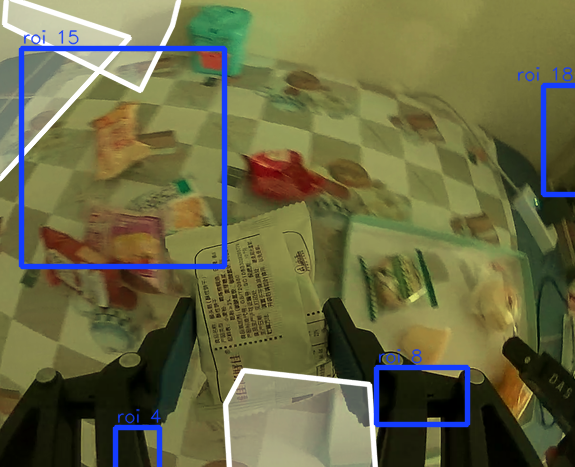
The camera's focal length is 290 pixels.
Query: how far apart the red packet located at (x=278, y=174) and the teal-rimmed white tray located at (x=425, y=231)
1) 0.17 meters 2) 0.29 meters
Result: 1)
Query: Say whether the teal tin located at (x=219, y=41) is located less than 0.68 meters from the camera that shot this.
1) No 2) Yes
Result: 2)
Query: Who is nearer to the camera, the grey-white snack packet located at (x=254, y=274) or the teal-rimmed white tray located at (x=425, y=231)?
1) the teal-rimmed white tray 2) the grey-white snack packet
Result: 2)
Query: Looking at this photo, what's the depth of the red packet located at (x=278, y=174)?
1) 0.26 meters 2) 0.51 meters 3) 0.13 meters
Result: 1)
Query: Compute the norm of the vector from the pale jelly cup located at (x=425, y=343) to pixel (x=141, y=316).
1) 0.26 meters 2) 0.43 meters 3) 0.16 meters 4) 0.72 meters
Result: 1)
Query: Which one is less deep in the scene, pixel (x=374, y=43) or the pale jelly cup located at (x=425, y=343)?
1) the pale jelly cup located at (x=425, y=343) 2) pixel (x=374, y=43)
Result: 1)
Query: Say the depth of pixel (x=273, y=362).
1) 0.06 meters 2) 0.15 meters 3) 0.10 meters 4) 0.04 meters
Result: 3)
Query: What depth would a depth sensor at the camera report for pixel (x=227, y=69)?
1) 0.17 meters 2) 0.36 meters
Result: 2)
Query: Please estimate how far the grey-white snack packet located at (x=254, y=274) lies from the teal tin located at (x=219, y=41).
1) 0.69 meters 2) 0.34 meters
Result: 2)
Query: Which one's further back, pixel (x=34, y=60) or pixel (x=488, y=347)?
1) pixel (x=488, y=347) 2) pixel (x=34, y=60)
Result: 2)
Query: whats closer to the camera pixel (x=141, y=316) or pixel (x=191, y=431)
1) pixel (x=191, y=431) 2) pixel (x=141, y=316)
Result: 1)
